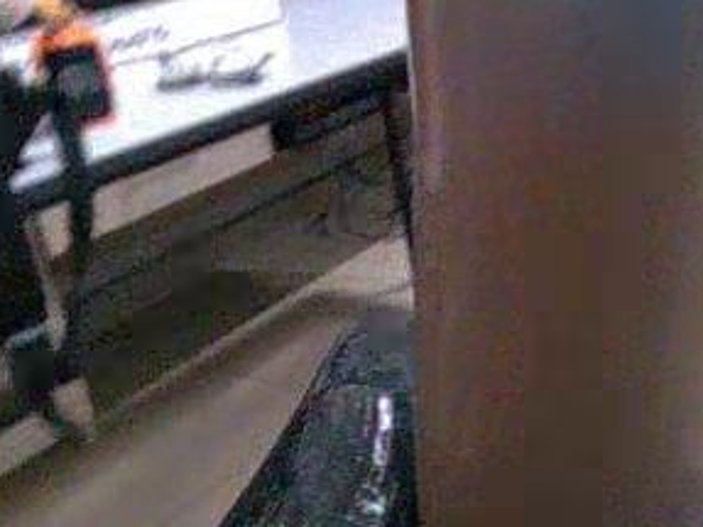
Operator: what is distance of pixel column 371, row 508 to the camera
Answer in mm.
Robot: The camera is 61 millimeters from pixel column 371, row 508.
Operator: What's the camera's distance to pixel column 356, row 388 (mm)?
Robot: I'd say 70 millimeters.
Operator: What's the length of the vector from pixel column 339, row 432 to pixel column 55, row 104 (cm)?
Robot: Around 75.4 centimeters, point to point.
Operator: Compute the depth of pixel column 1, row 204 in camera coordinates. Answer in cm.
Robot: About 63.6 centimeters from the camera.
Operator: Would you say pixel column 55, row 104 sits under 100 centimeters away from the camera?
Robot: yep
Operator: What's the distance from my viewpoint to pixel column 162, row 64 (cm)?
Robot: 104.0 centimeters from the camera.
